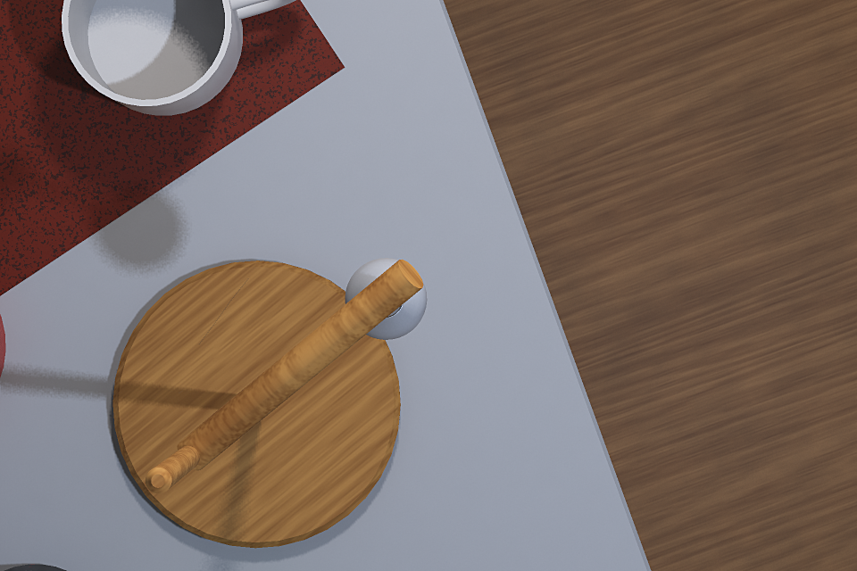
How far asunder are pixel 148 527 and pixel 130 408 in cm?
6.2

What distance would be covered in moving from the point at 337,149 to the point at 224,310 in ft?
0.322

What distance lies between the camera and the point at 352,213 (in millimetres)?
1397

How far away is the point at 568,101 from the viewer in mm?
2016

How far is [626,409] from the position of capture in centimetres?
201.8

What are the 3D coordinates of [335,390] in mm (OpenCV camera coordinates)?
(-46, 52, 1383)

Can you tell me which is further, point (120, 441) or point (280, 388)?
point (120, 441)

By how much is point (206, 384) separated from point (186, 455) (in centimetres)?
43.1

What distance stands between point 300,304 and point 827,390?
72.7 cm

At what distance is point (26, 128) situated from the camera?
139.6 centimetres

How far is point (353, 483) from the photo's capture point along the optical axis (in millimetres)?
1384

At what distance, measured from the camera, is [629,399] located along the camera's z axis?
79.43 inches

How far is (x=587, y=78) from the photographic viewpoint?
2.016m

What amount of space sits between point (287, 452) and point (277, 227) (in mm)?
112

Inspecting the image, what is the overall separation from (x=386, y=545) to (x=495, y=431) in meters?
0.079

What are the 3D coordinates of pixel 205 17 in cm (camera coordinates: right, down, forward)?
(-11.0, -13.3, 139.2)

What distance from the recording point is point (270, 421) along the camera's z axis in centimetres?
138.3

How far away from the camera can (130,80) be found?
4.567 ft

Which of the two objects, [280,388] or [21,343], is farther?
[21,343]

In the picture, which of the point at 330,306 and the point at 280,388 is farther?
the point at 330,306

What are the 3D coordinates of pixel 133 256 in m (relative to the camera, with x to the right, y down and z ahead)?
(-0.147, -0.014, 1.397)
